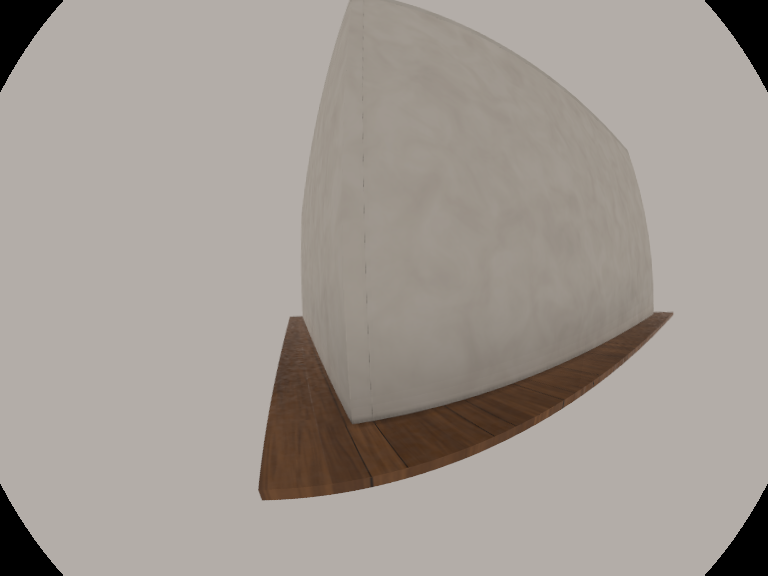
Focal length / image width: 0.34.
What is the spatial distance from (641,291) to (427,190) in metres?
3.904

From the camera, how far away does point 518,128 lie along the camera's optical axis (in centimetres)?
157.4

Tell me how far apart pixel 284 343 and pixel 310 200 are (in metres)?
1.959

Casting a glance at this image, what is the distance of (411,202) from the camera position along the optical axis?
1.215 m

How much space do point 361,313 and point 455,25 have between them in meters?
2.737

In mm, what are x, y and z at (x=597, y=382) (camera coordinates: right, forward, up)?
(1373, 1194, -608)

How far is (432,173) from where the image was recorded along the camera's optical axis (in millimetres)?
1266

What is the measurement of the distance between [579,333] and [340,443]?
2.000 m

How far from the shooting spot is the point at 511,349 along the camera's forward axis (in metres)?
1.413

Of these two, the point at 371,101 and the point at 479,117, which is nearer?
the point at 371,101

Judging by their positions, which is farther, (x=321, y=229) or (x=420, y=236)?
(x=321, y=229)

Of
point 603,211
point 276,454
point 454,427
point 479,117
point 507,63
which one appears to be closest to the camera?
point 276,454

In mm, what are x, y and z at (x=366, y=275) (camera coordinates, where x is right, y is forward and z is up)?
(-76, 1127, 54)

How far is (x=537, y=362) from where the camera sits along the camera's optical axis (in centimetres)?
150.5

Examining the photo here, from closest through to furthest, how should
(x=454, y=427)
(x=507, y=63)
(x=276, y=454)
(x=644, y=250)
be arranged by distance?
(x=276, y=454), (x=454, y=427), (x=507, y=63), (x=644, y=250)

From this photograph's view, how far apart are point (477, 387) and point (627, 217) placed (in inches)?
136.42

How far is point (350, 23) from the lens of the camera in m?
1.138

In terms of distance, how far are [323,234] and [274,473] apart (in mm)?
1504

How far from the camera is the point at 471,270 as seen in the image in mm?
1321

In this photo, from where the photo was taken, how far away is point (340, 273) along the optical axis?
45.50 inches

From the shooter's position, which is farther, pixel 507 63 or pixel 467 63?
pixel 507 63

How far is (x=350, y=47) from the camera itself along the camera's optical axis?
3.719ft

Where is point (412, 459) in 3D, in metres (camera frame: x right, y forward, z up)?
(0.101, 0.782, -0.611)
